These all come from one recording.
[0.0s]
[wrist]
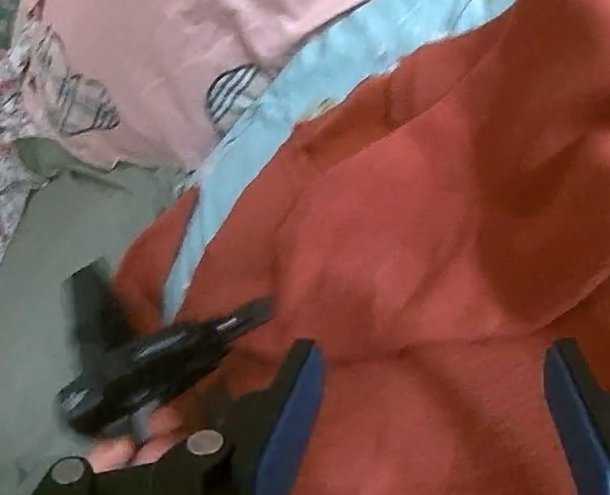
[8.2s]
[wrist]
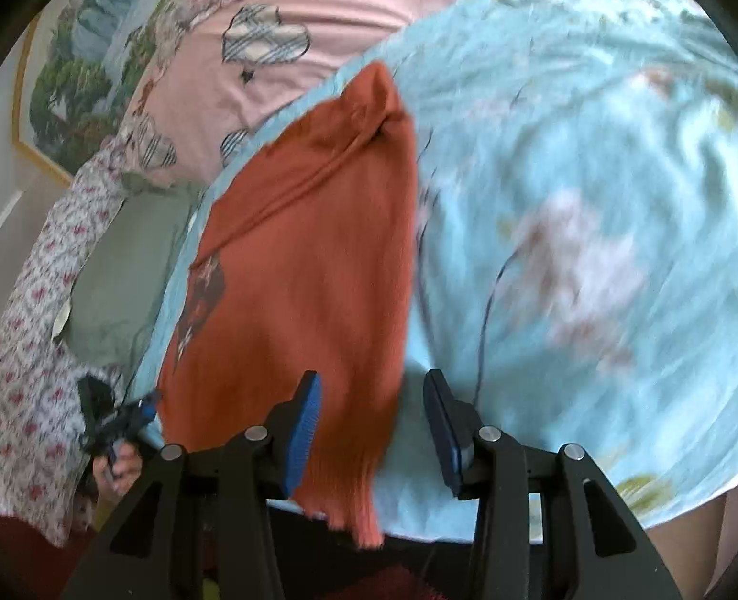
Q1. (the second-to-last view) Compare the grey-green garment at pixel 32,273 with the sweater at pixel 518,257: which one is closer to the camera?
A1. the sweater

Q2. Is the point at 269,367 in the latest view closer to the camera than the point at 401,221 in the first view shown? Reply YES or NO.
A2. YES

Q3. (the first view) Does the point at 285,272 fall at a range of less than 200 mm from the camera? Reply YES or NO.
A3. NO

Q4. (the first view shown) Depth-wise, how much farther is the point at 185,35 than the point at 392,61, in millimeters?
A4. 143 mm

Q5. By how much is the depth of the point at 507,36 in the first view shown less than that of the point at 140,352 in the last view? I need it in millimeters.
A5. 331 mm

